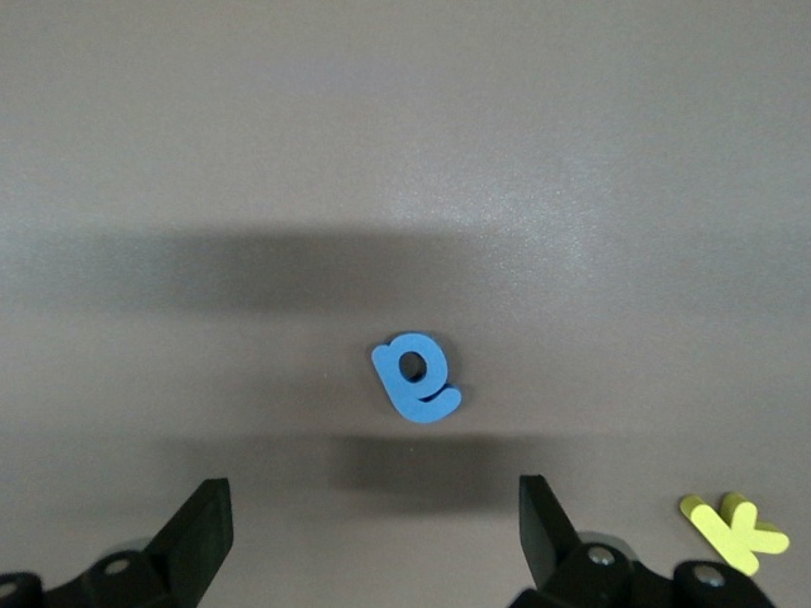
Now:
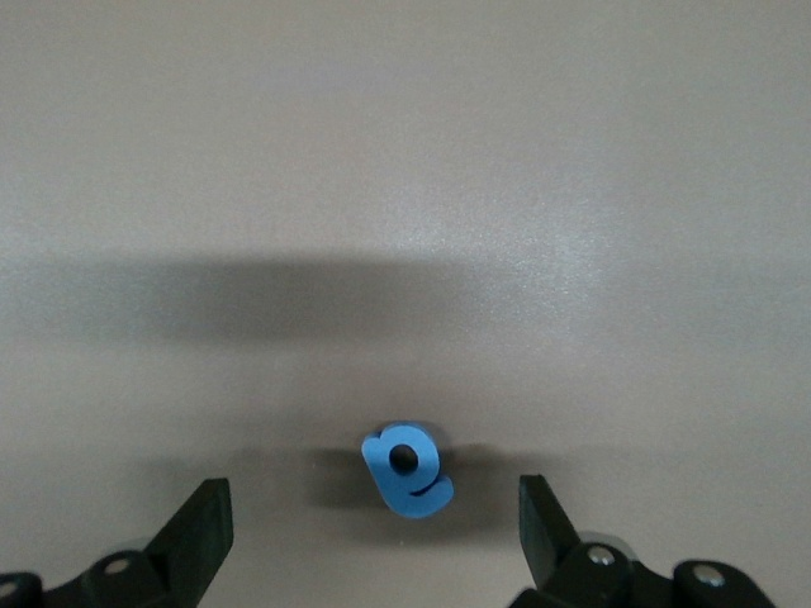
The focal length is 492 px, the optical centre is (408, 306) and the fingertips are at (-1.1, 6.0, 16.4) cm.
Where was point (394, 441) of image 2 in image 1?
[403, 348]
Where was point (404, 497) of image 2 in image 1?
[414, 403]
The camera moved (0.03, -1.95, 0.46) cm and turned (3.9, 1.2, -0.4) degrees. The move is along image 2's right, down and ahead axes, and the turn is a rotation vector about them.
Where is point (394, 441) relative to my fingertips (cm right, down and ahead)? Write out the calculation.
Match in image 1: (403, 348)
Lens distortion: small
Corrected for the turn = (403, 348) rotated by (-3.9, -1.2, 0.4) degrees = (392, 382)
Shift in y = 382 - 441 = -59 px
Pixels from centre = 382 - 306 = 76 px
Depth = (focal length * move down - pixels from centre * move ahead) / shift = (492 * (-1.95) - 76 * 0.46) / (-59) = (-959.4 - 34.96) / (-59) = -994.36 / (-59) = 16.9 cm
Right of the camera = (x - centre x) * depth / focal length = (394 - 408) * 16.9 / 492 = -0.5 cm
Down from the camera = (y - centre y) * depth / focal length = (441 - 306) * 16.9 / 492 = 4.6 cm
From the fingertips = (right, down, depth) - fingertips = (-0.5, 4.6, 16.9) - (-1.1, 6.0, 16.4) = (0.6, -1.4, 0.5) cm
Between the fingers? maybe
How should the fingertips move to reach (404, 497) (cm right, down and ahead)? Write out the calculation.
Match in image 1: (414, 403)
Lens distortion: small
Corrected for the turn = (414, 403) rotated by (-3.9, -1.2, 0.4) degrees = (403, 438)
Shift in y = 438 - 497 = -59 px
Pixels from centre = 438 - 306 = 132 px
Depth = (focal length * move down - pixels from centre * move ahead) / shift = (492 * (-1.95) - 132 * 0.46) / (-59) = (-959.4 - 60.72) / (-59) = -1020.12 / (-59) = 17.3 cm
Right of the camera = (x - centre x) * depth / focal length = (404 - 408) * 17.3 / 492 = -0.1 cm
Down from the camera = (y - centre y) * depth / focal length = (497 - 306) * 17.3 / 492 = 6.7 cm
From the fingertips = (right, down, depth) - fingertips = (-0.1, 6.7, 17.3) - (-1.1, 6.0, 16.4) = (1.0, 0.7, 0.9) cm
Between the fingers? maybe
